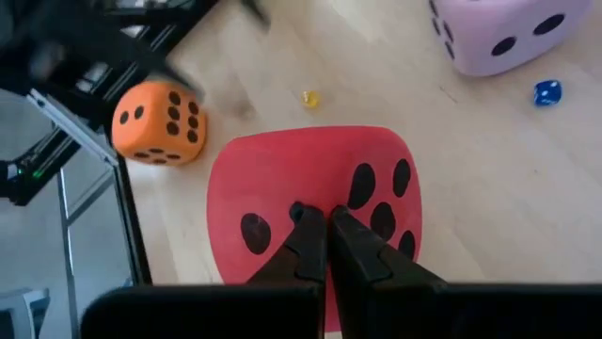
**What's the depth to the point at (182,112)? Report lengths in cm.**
36.0

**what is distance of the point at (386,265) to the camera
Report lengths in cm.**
6.5

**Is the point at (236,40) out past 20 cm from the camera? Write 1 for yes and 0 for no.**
1

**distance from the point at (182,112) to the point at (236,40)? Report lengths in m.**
0.129

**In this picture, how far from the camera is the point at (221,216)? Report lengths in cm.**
13.9

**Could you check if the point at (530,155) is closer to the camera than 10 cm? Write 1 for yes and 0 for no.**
0

